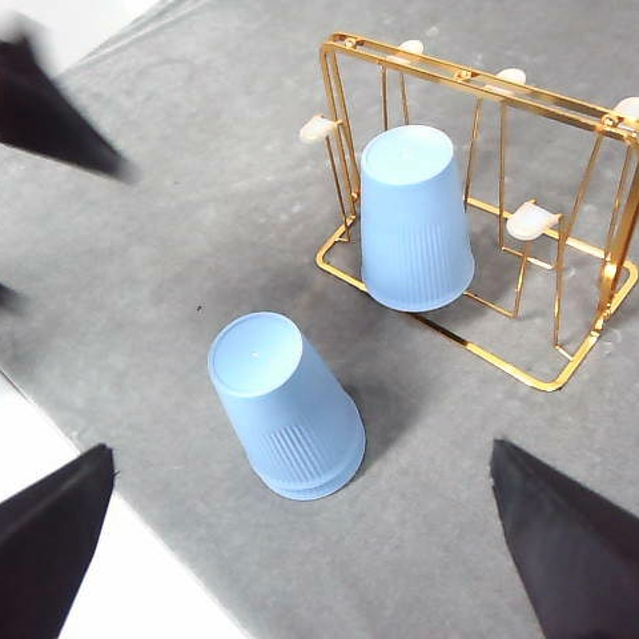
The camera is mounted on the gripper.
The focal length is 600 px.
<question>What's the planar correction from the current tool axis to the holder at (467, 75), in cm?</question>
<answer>9.7 cm right, 7.7 cm up.</answer>
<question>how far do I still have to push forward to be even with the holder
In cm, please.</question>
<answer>27.9 cm.</answer>
